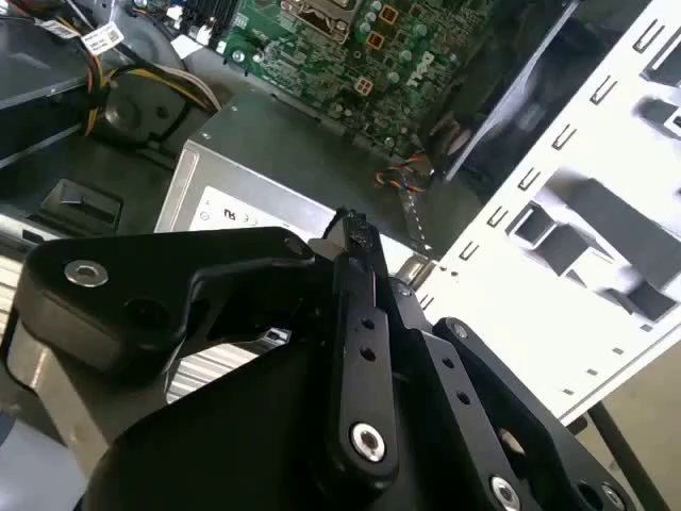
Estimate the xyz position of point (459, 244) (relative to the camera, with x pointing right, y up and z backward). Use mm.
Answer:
(60, 5, -210)

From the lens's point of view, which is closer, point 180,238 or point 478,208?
point 180,238

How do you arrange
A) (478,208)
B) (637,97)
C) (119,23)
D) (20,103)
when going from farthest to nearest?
(637,97) > (119,23) > (20,103) > (478,208)

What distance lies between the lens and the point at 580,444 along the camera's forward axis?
87 millimetres

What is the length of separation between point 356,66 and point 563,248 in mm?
245

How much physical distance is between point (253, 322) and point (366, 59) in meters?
0.266

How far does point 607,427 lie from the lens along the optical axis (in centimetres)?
150.4

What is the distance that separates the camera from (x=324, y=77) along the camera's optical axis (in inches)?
12.54

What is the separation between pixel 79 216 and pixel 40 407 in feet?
0.586

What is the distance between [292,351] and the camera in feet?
0.280

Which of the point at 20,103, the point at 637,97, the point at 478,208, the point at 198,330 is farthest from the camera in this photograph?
the point at 637,97

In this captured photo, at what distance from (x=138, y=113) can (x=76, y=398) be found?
338 mm

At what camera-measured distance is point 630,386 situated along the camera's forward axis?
1659 millimetres

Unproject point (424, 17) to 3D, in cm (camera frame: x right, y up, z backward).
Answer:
(6.0, 16.8, -29.7)

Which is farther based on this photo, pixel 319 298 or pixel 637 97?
pixel 637 97

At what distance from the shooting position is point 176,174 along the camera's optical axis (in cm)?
20.9

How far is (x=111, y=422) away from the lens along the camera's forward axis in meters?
0.061

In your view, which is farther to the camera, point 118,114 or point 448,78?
point 118,114

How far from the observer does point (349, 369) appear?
0.248 ft

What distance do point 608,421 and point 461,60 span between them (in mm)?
1673

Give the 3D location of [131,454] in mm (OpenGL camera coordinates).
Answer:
(-26, -25, -53)

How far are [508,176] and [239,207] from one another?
0.132m

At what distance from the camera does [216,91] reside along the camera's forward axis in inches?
13.06
